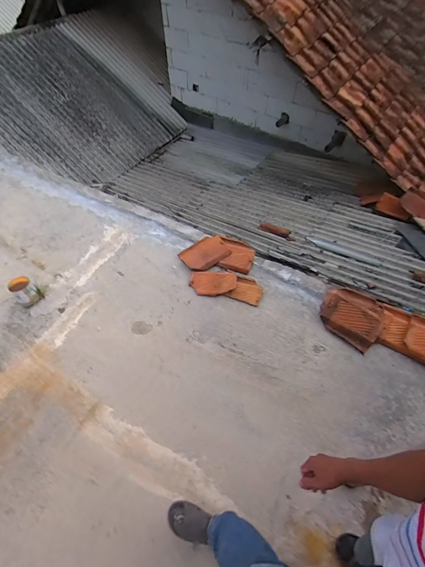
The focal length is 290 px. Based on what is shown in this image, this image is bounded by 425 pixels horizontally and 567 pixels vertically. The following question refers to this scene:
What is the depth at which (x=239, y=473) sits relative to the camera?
1198mm

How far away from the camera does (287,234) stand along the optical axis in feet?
8.547

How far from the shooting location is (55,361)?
1475mm

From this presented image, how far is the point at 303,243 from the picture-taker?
250.0 cm

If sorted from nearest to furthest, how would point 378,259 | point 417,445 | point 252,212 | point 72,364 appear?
point 417,445 → point 72,364 → point 378,259 → point 252,212

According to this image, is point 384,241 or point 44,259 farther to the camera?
point 384,241

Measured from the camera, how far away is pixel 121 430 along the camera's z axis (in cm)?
128.9

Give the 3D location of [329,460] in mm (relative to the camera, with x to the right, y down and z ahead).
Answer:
(248, 375, 607)

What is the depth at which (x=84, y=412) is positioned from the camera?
1336 millimetres

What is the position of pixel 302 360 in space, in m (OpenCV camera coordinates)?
(0.464, 0.396, 1.483)

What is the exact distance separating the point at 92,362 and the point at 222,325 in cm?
70.6

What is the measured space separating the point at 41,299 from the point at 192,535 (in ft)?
4.572

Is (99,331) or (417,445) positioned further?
(99,331)

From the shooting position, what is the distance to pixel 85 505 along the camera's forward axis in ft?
3.707

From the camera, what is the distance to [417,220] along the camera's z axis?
233.1cm

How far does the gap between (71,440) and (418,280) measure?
2.314 m

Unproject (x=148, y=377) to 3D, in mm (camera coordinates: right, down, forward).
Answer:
(-317, 463, 1415)

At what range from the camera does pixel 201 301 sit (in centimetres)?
167.9

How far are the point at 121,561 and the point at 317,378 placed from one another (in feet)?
3.540

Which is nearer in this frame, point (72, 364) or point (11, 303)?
point (72, 364)

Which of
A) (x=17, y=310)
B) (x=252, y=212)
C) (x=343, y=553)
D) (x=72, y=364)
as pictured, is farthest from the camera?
(x=252, y=212)

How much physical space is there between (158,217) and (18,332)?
3.671ft

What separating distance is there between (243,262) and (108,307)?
2.810 ft
